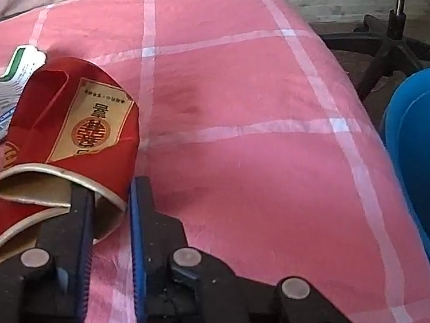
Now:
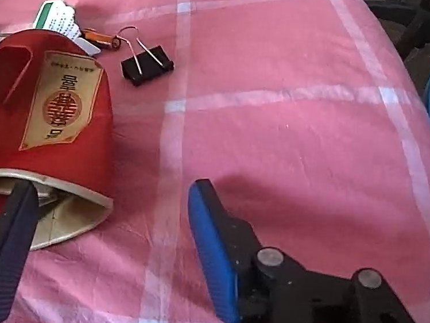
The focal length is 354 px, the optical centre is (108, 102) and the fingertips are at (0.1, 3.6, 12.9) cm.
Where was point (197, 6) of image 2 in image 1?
[161, 50]
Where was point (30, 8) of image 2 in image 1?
[3, 53]
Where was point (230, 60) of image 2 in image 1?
[190, 100]
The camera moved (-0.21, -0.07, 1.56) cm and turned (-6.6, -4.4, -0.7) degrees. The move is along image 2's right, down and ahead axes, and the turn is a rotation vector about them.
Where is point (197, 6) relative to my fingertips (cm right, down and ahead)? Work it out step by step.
Same point in image 1: (161, 50)
Lens distortion: small
Without the rotation = (161, 50) rotated by (6.6, 4.4, 0.7) degrees = (192, 7)
Parallax in x = 192 - 197 = -5 px, too small to triangulate
Depth ≈ 22.0 cm
Right of the camera ≈ 5.8 cm
Down from the camera ≈ -6.3 cm
Offset = (right, down, depth) - fingertips = (5.8, -6.3, 22.0) - (0.1, 3.6, 12.9) = (5.7, -9.9, 9.1) cm
Is that point where the fingertips would close? no
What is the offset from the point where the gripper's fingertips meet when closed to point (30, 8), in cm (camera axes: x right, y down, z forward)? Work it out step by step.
Same point in image 1: (3, 53)
Lens distortion: small
Without the rotation = (3, 53) rotated by (6.6, 4.4, 0.7) degrees = (31, 11)
Parallax in y = 11 - 8 = 3 px, too small to triangulate
Depth ≈ 28.9 cm
Right of the camera ≈ -6.7 cm
Down from the camera ≈ -8.0 cm
Offset = (right, down, depth) - fingertips = (-6.7, -8.0, 28.9) - (0.1, 3.6, 12.9) = (-6.8, -11.6, 16.0) cm
Is that point where the fingertips would close? no
